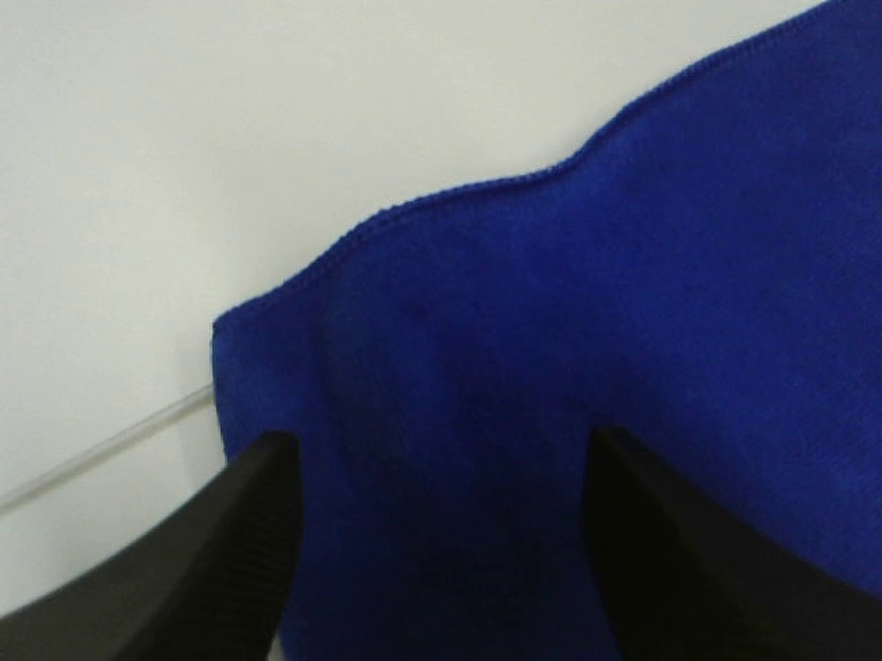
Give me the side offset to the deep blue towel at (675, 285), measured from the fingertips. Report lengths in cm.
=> 5.8 to the right
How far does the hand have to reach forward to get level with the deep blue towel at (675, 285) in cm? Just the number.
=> 5.1
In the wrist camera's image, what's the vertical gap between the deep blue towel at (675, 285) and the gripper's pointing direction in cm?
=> 1.8 up
